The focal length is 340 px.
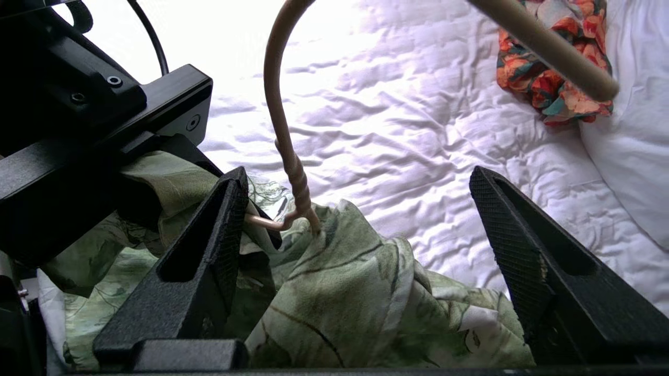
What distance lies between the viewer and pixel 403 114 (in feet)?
2.24

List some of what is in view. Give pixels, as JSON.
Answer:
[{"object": "hanger", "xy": [285, 136]}]

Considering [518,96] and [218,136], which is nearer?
[218,136]

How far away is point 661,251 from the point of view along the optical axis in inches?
27.20

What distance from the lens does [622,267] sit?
662mm

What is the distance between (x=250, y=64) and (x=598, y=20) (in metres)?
0.78

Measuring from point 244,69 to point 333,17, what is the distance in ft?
0.81

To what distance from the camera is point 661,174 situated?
2.145ft

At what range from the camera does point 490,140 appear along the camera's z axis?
0.71 metres

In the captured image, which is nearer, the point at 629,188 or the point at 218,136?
the point at 218,136

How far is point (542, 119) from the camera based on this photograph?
76.9 cm

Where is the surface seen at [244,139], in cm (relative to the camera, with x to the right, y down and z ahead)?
(-15.8, -8.6, 58.3)

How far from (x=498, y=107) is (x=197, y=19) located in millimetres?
663

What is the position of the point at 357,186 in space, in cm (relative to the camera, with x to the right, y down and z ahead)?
(3.9, -0.5, 60.3)

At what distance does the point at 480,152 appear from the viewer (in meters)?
0.69

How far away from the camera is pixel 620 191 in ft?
2.35

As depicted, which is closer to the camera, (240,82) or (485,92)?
(240,82)

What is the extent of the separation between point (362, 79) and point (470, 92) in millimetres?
258
